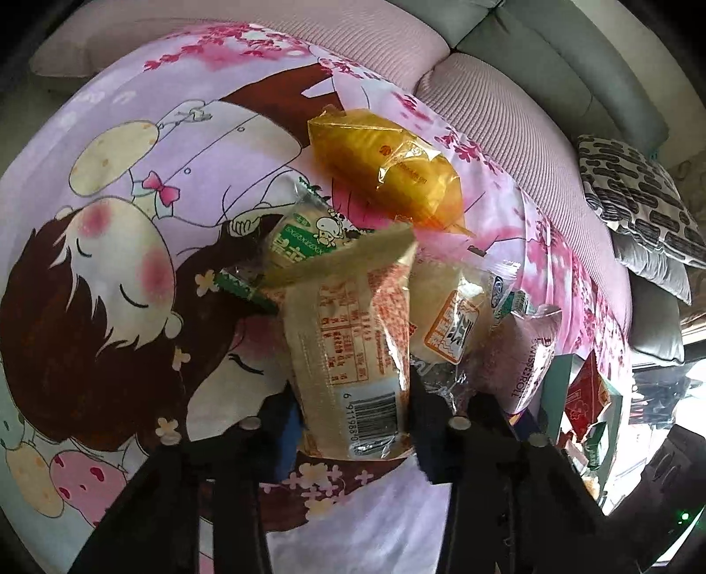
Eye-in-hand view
Who's closer to the camera, the point at (512, 134) or the point at (184, 375)? the point at (184, 375)
Estimate, in the real 3D scene, the distance from the point at (374, 420) to the point at (512, 134). about 0.429 metres
Please report the distance between the lens and the point at (195, 363). about 0.113 metres
Guess how far the point at (199, 133) is from the lens. about 0.122 metres
Where along the depth axis is the point at (359, 326), counting from the camera? about 0.083 metres
Give the depth of the point at (374, 420) relative to the camera. about 0.091 metres
Could you estimate how far the point at (201, 303) is from the camera? about 0.119 metres
need distance the point at (184, 375) to the point at (199, 133) about 0.139 metres
